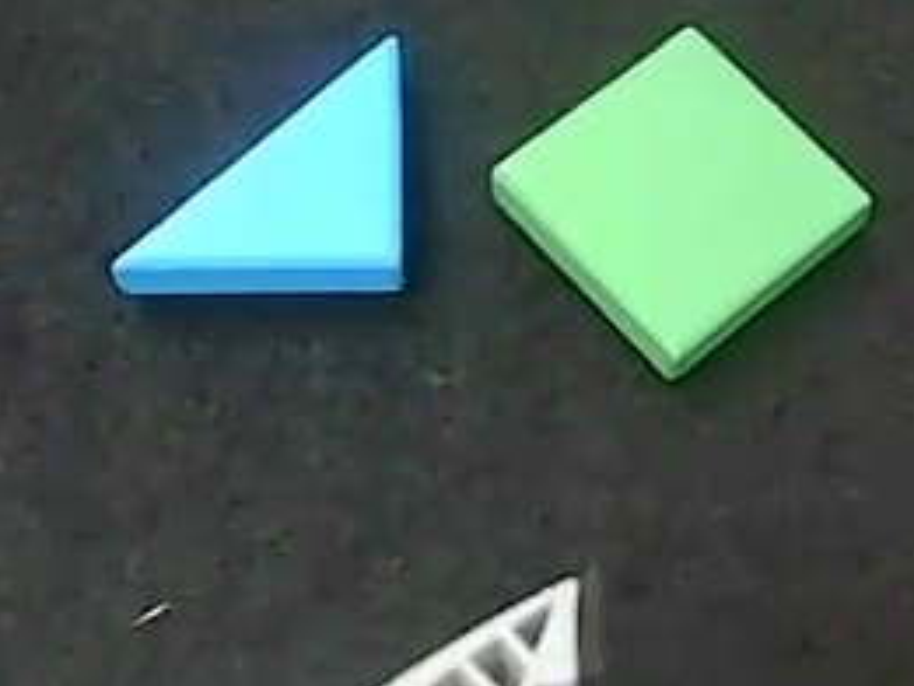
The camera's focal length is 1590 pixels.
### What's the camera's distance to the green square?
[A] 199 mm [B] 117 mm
A

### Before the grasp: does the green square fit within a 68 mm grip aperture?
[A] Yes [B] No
A

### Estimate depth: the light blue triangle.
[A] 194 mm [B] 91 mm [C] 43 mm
A

